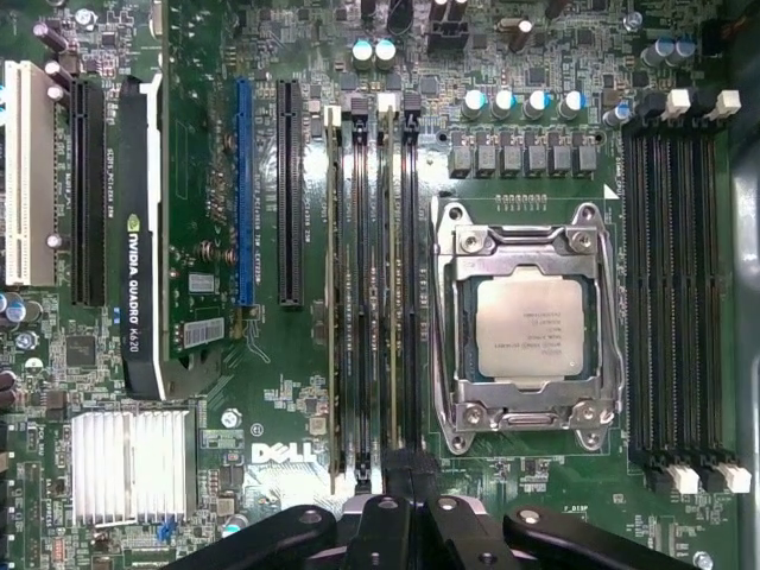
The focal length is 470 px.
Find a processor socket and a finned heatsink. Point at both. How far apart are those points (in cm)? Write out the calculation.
Processor socket: at (529, 322), depth ≈ 18.8 cm
Finned heatsink: at (128, 464), depth ≈ 18.1 cm
Difference across the image ≈ 16.6 cm
Depth difference = 18.8 − 18.1 = 0.7 cm
Distance = √(difference across the image² + depth difference²) = √(16.6² + 0.7²) = 16.6 cm
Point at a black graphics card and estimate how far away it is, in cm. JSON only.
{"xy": [140, 226], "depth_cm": 12.3}
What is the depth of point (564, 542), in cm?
9.7
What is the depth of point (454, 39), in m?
0.188
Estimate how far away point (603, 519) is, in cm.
19.5
